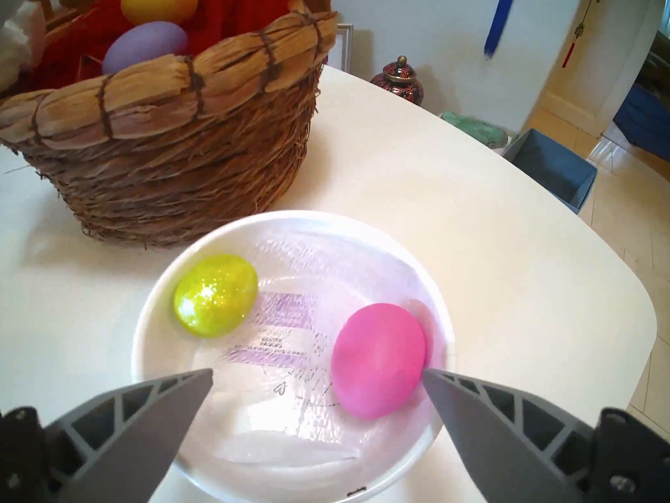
> Should a gripper that must stay clear of the pink easter egg located at (378, 359) avoid moving right from the glittery yellow-green egg located at (217, 296), as seen by the camera?
yes
> To shift a digital zoom from framing the glittery yellow-green egg located at (217, 296) to framing the pink easter egg located at (378, 359), which horizontal direction must the view pan in the image, left or right?
right
